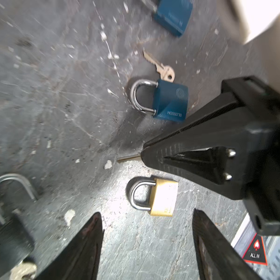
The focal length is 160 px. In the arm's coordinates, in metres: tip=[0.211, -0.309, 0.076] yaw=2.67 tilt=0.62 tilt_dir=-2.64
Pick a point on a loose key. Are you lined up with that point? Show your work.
Loose key: pixel (159, 66)
Going straight down, the gripper lands at: (122, 190)
Error right in the picture ≈ 0.039 m
Error up in the picture ≈ 0.120 m
Picture right, in the arm's axes = (cos(yaw), sin(yaw)) = (cos(2.67), sin(2.67)) = (-0.891, 0.454)
Picture up, in the arm's axes = (-sin(yaw), cos(yaw)) = (-0.454, -0.891)
Move = error right × picture right + error up × picture up = 0.039 × (-0.891, 0.454) + 0.120 × (-0.454, -0.891) = (-0.089, -0.089) m
Target = tip + move = (0.211, -0.309) + (-0.089, -0.089) = (0.122, -0.398) m
Length of the move = √((-0.089)² + (-0.089)²) = 0.126 m
Lined up (within 0.02 m)? 0.126 ≥ 0.02, so no
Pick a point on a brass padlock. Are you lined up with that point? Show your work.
Brass padlock: pixel (164, 196)
Going straight down, the gripper lands at: (122, 190)
Error right in the picture ≈ 0.042 m
Error up in the picture ≈ -0.009 m
Picture right, in the arm's axes = (cos(yaw), sin(yaw)) = (cos(2.67), sin(2.67)) = (-0.891, 0.454)
Picture up, in the arm's axes = (-sin(yaw), cos(yaw)) = (-0.454, -0.891)
Move = error right × picture right + error up × picture up = 0.042 × (-0.891, 0.454) + (-0.009) × (-0.454, -0.891) = (-0.033, 0.027) m
Target = tip + move = (0.211, -0.309) + (-0.033, 0.027) = (0.178, -0.282) m
Length of the move = √((-0.033)² + 0.027²) = 0.043 m
Lined up (within 0.02 m)? 0.043 ≥ 0.02, so no
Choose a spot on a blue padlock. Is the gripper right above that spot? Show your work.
Blue padlock: pixel (170, 101)
Going straight down, the gripper lands at: (122, 190)
Error right in the picture ≈ 0.045 m
Error up in the picture ≈ 0.082 m
Picture right, in the arm's axes = (cos(yaw), sin(yaw)) = (cos(2.67), sin(2.67)) = (-0.891, 0.454)
Picture up, in the arm's axes = (-sin(yaw), cos(yaw)) = (-0.454, -0.891)
Move = error right × picture right + error up × picture up = 0.045 × (-0.891, 0.454) + 0.082 × (-0.454, -0.891) = (-0.077, -0.053) m
Target = tip + move = (0.211, -0.309) + (-0.077, -0.053) = (0.134, -0.362) m
Length of the move = √((-0.077)² + (-0.053)²) = 0.093 m
Lined up (within 0.02 m)? 0.093 ≥ 0.02, so no
